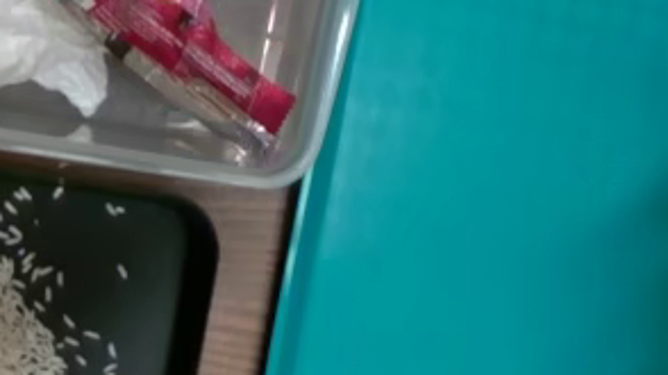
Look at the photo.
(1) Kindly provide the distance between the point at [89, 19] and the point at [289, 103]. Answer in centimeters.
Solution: Around 8.8 cm.
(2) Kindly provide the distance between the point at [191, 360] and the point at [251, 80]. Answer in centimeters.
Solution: Around 14.7 cm.
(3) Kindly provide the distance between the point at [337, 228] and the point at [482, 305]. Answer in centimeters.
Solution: Around 8.8 cm.
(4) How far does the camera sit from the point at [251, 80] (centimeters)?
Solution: The camera is 27.3 cm from the point at [251, 80].
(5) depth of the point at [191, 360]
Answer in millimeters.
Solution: Roughly 348 mm from the viewpoint.
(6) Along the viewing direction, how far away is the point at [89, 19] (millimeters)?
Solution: 282 mm from the camera.
